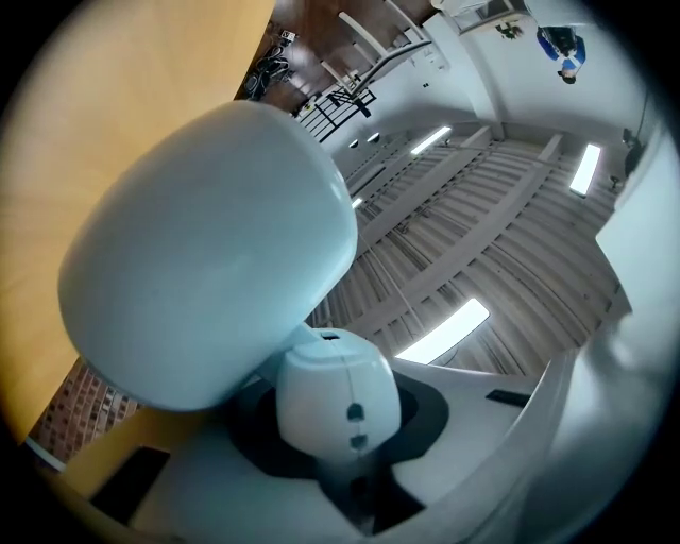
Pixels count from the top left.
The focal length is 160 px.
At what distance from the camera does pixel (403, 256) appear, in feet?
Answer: approx. 8.1 feet
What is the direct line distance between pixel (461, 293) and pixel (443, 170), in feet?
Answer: approx. 8.0 feet
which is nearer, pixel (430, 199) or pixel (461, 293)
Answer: pixel (461, 293)
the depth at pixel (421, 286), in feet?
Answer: approx. 5.7 feet
